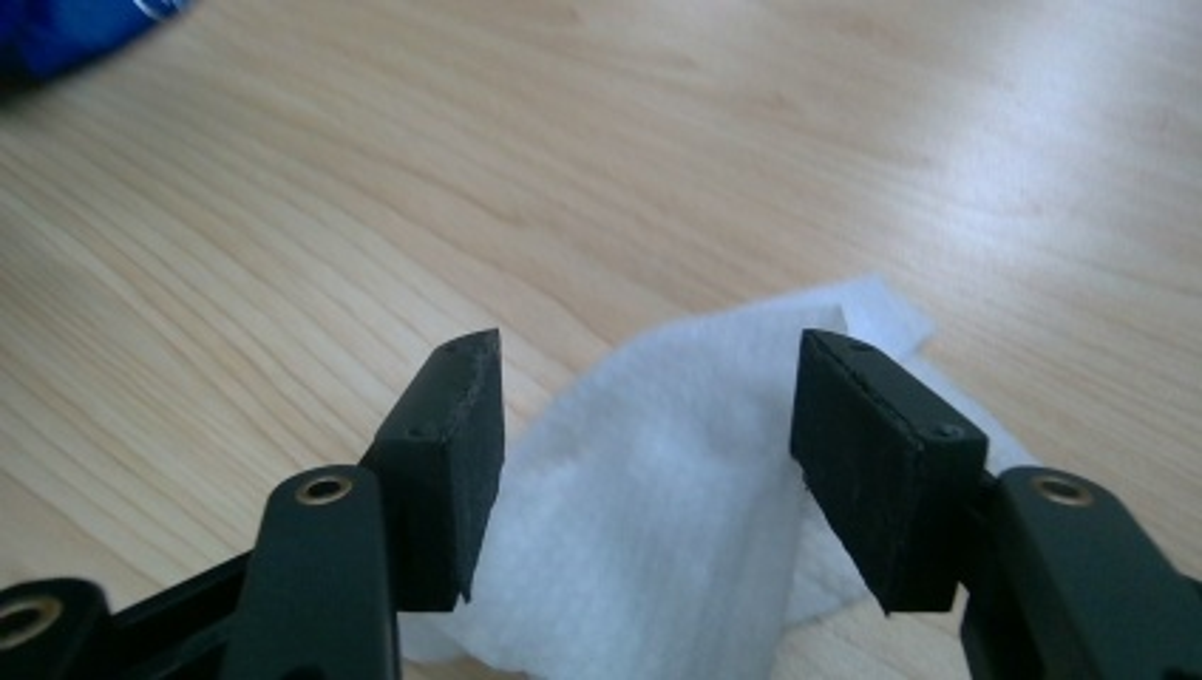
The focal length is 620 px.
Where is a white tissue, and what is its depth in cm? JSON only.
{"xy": [667, 497], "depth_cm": 11.2}
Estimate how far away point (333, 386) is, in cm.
14.2
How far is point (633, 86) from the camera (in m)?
0.207
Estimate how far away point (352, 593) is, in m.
0.052
